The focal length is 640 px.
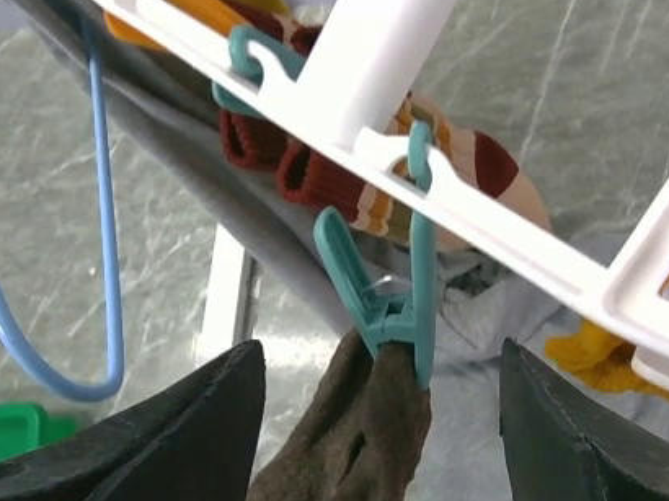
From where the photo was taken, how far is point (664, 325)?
0.364 feet

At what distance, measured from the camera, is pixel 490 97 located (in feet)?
1.839

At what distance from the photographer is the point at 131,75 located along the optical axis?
262 mm

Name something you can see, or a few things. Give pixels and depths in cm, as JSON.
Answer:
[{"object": "teal clip", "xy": [397, 305], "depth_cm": 18.1}]

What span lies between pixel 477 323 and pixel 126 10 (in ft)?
1.080

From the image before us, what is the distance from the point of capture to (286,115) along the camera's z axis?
0.512ft

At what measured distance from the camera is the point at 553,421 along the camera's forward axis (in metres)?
0.091

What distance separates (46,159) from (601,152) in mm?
553

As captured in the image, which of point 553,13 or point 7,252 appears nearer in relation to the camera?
point 553,13

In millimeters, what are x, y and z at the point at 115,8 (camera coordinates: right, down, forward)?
(-61, -67, 189)

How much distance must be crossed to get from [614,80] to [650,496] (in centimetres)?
54.0

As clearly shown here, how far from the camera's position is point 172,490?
0.303ft

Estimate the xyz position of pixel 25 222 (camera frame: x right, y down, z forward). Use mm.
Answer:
(-315, -28, 693)

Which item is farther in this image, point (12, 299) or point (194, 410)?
point (12, 299)

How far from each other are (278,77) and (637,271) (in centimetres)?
9.4

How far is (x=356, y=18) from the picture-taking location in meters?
0.145

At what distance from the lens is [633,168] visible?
1.657ft

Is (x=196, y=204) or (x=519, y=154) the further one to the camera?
(x=196, y=204)
